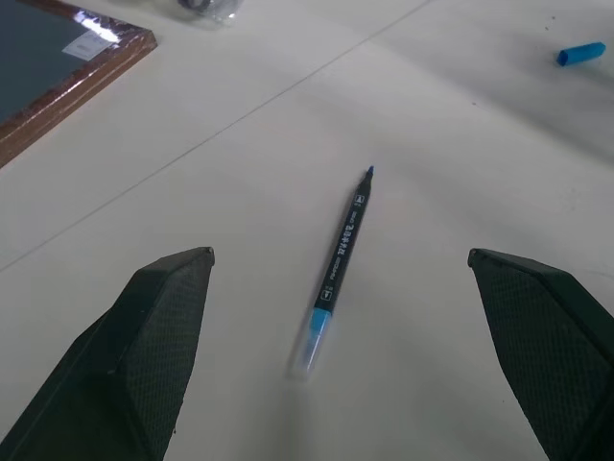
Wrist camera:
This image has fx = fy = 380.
What's the z-distance of pixel [288, 297] from the camera?
202 millimeters
At which pixel can you see a marker, and how far away, in millimeters?
[338, 271], 202 millimeters
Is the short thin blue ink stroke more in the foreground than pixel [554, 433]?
not in frame
